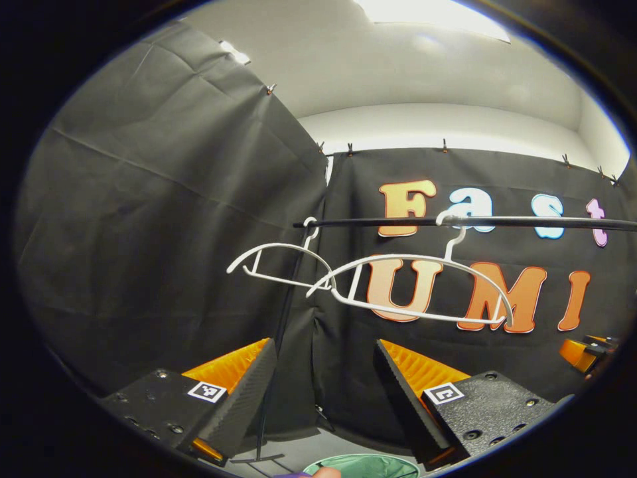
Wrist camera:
### Depth check: which is nearer the camera, the point at (196, 366) or the point at (509, 241)?
(a) the point at (509, 241)
(b) the point at (196, 366)
(b) the point at (196, 366)

### How far from the camera would you say the point at (225, 198) is?
(a) 60.4 centimeters
(b) 94.1 centimeters
(c) 38.8 centimeters
(a) 60.4 centimeters

### Camera distance of the point at (351, 188)?
(a) 109.5 centimeters
(b) 155.5 centimeters
(a) 109.5 centimeters

### Is the separation between the point at (352, 270) and the camera under 70 centimeters?
(a) No
(b) Yes
(a) No

### Give me the direct distance from the point at (196, 366) to the point at (509, 241).
(a) 119.1 centimeters
(b) 239.4 centimeters
(a) 119.1 centimeters

### Is the point at (320, 364) further back in the scene than the point at (215, 303)?
(a) No
(b) Yes
(b) Yes

### What is the true 3D distance from the point at (320, 364) to the point at (352, 270)?
(a) 54.7 centimeters
(b) 162.7 centimeters
(c) 94.3 centimeters
(a) 54.7 centimeters

